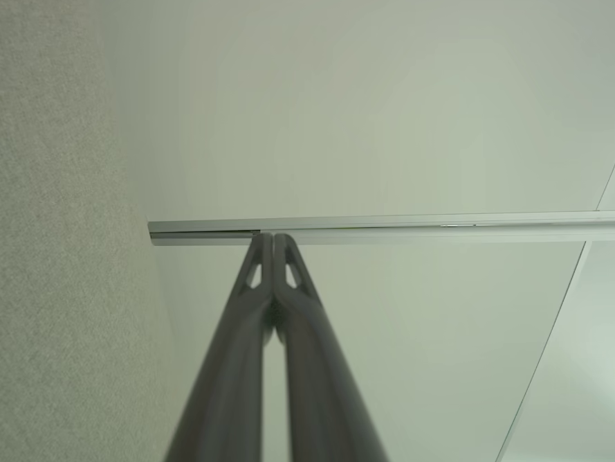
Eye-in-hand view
### How far is point (239, 187) from me, looking through this camera, in inches?
Depth: 27.7 in.

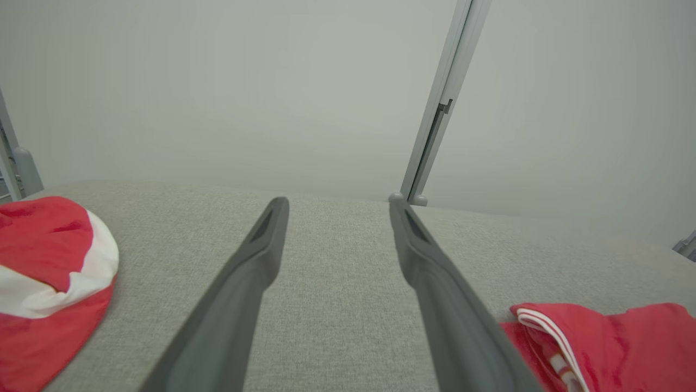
### How far is point (125, 268) from me, looking through this camera, in inches?
Depth: 9.0 in.

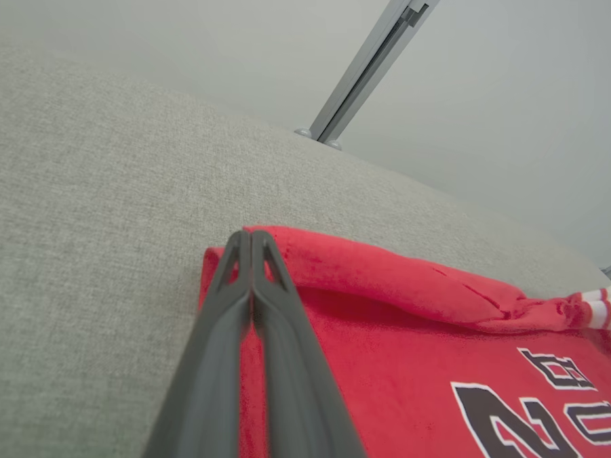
### How far is point (97, 373) from me, looking through this camera, in inches?
Depth: 4.2 in.

